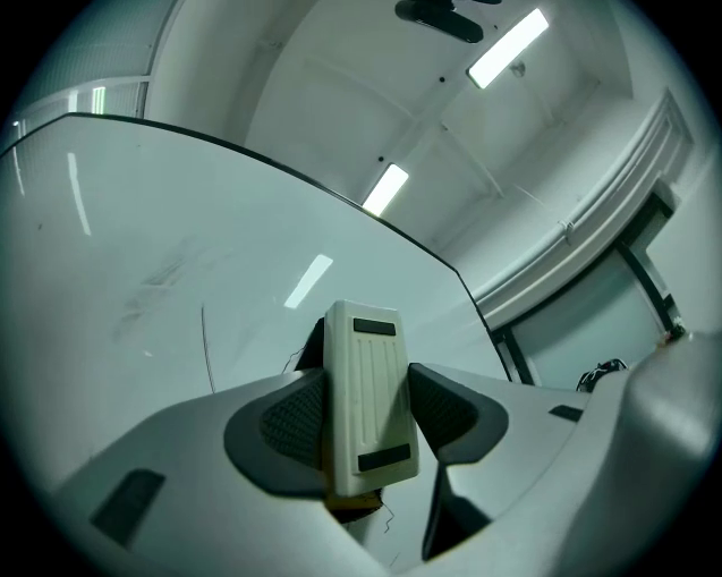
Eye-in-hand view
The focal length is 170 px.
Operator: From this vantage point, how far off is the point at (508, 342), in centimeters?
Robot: 174 centimeters
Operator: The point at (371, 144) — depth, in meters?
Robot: 1.49 meters
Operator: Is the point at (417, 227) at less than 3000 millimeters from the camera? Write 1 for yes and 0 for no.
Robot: 1
